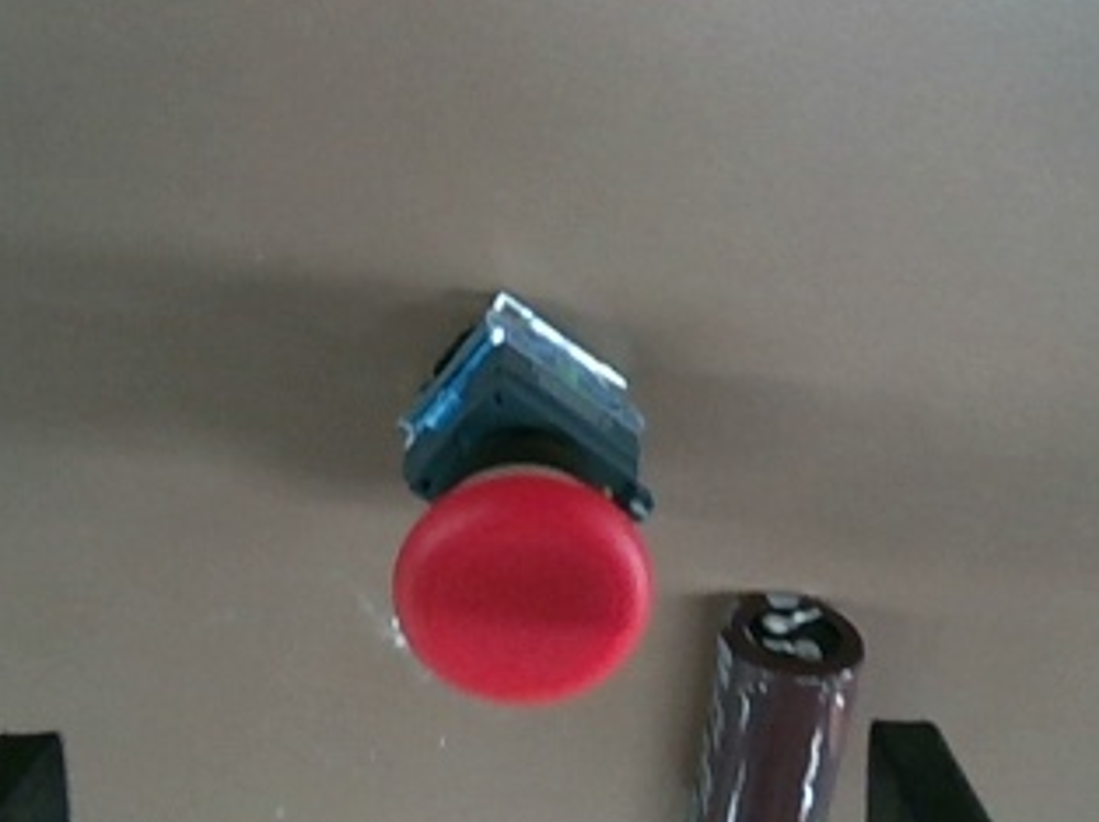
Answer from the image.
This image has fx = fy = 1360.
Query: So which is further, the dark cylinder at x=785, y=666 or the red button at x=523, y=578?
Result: the dark cylinder
